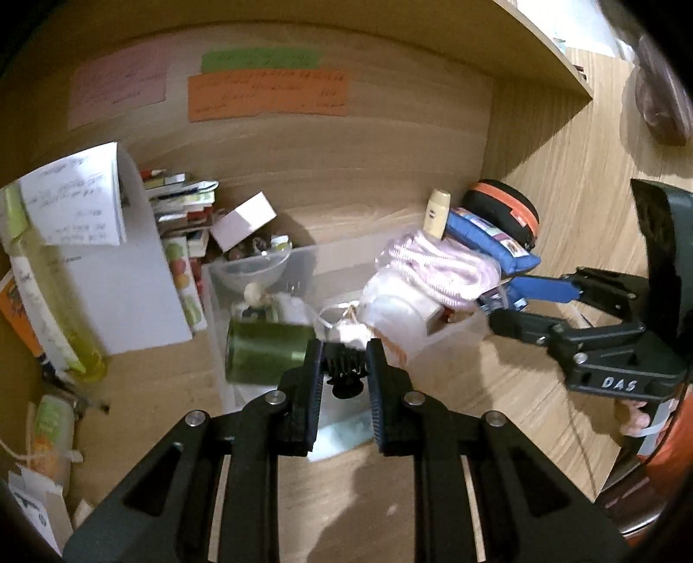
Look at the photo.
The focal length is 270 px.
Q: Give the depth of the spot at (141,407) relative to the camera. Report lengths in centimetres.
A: Roughly 17.2 centimetres from the viewpoint.
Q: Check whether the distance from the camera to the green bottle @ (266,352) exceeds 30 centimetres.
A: no
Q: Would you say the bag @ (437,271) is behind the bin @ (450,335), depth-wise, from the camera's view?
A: yes
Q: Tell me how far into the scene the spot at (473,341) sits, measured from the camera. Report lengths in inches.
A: The spot at (473,341) sits about 9.8 inches away.
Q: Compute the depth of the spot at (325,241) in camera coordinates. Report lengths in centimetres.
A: Close to 41.9 centimetres.
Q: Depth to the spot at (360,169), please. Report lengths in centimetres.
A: Estimated at 37.6 centimetres.
